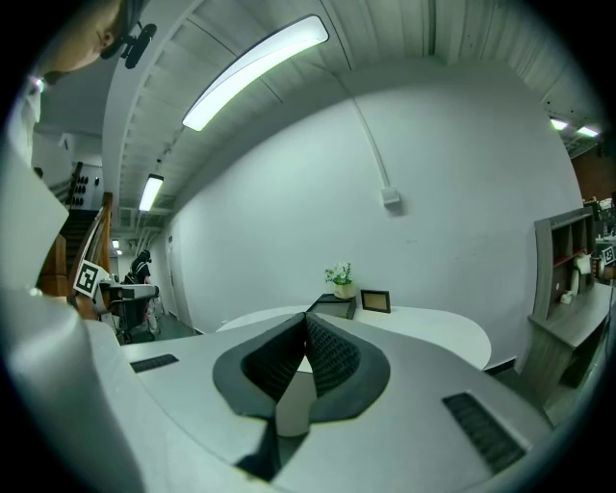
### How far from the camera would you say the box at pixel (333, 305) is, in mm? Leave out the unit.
713

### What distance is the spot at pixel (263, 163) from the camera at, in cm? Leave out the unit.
115.5

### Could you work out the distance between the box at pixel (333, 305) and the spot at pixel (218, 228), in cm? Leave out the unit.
141.8

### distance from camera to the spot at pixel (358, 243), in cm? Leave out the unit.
82.0

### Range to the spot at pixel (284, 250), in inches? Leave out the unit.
41.4

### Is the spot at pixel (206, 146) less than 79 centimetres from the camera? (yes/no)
no

